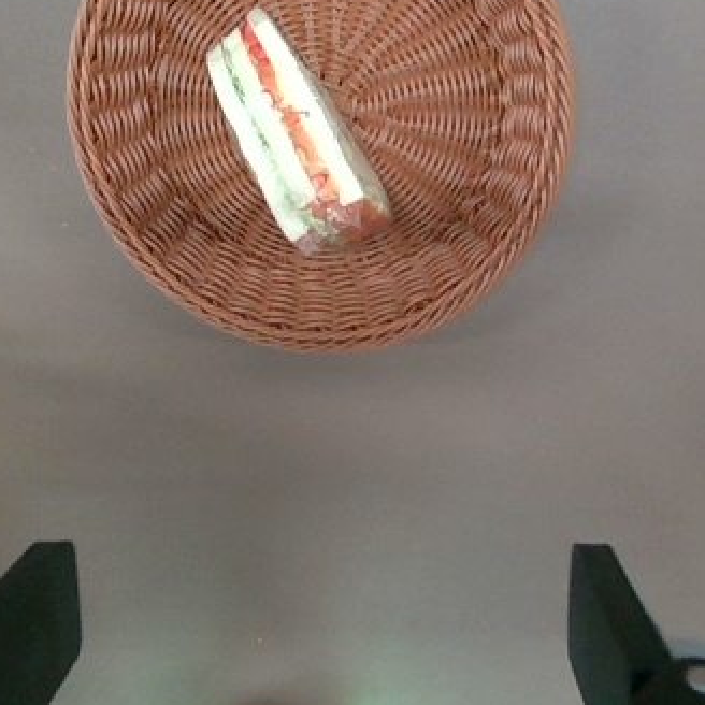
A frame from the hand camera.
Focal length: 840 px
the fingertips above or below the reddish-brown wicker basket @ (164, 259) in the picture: below
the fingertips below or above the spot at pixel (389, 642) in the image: above
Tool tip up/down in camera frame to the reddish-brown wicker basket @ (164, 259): up
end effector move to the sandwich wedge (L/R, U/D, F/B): left: 4 cm, up: 9 cm, forward: 30 cm
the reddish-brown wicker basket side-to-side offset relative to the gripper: left: 13 cm
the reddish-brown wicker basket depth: 52 cm
